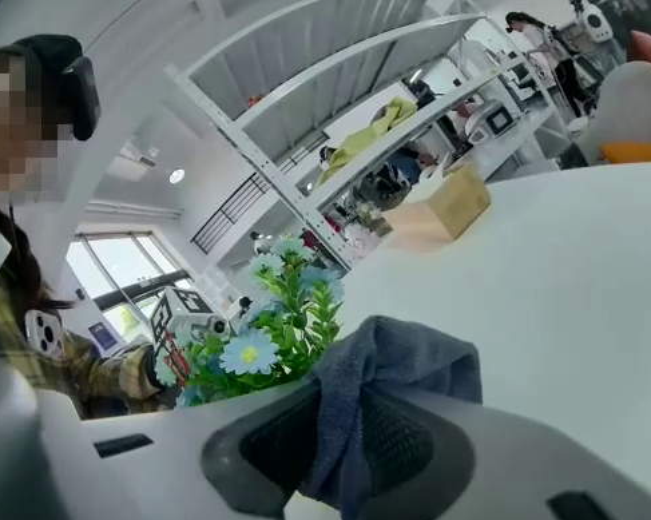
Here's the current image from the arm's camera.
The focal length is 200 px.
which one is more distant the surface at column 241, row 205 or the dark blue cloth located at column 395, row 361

surface at column 241, row 205

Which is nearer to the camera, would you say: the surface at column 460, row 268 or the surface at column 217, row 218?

surface at column 460, row 268

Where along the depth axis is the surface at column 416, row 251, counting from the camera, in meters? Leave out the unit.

0.4

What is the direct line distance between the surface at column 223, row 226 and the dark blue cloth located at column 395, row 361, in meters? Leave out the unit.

7.5

